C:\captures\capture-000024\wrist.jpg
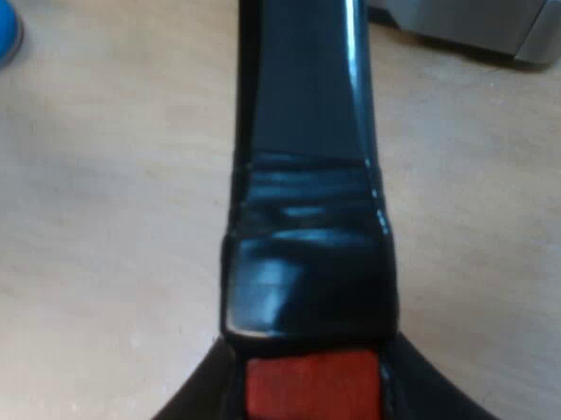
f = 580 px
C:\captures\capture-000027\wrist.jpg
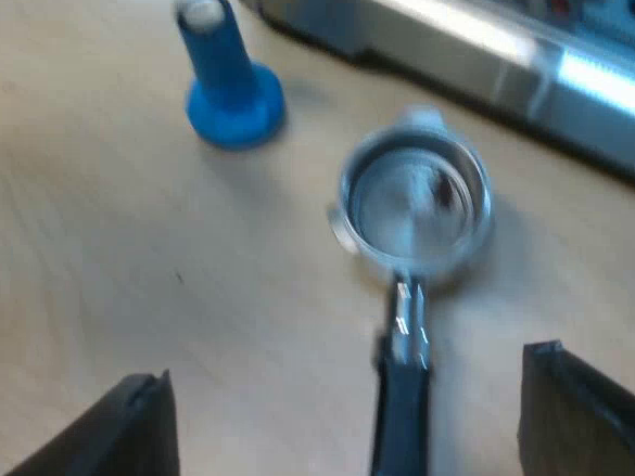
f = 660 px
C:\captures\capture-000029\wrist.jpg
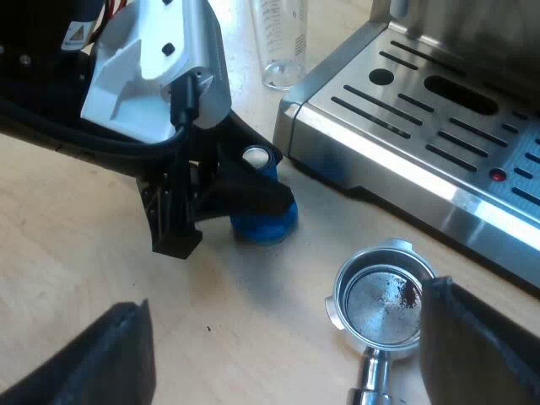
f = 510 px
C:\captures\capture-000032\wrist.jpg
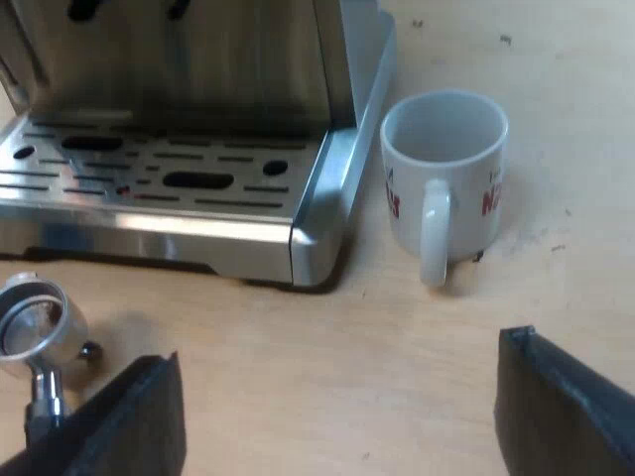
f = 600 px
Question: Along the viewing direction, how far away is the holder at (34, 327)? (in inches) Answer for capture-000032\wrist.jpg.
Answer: The distance between the camera and the holder at (34, 327) comes out to 15.4 in.

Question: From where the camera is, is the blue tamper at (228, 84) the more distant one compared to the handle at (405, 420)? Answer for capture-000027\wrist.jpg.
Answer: yes

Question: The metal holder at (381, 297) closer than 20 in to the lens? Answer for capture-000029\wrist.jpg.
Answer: yes

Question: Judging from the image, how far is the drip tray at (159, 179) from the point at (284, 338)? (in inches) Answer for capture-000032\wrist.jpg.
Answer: The 3D distance between the drip tray at (159, 179) and the point at (284, 338) comes to 6.2 in.

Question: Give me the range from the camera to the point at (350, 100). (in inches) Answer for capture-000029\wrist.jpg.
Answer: The camera sees the point at (350, 100) at a depth of 14.8 in.

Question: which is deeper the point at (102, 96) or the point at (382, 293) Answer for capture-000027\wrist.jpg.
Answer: Between the point at (102, 96) and the point at (382, 293), the more distant from the lens is the point at (102, 96).

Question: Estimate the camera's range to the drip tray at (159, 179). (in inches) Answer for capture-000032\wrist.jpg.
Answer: The camera sees the drip tray at (159, 179) at a depth of 18.0 in.

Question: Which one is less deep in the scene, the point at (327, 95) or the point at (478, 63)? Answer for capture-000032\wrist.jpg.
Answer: Depth-wise, of the point at (327, 95) and the point at (478, 63), the nearer is the point at (327, 95).

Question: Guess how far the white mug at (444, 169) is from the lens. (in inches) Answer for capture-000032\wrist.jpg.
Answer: The white mug at (444, 169) is at a depth of 14.5 in.

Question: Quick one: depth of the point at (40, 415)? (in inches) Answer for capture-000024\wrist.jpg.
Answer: The distance from the camera to the point at (40, 415) is 9.9 in.

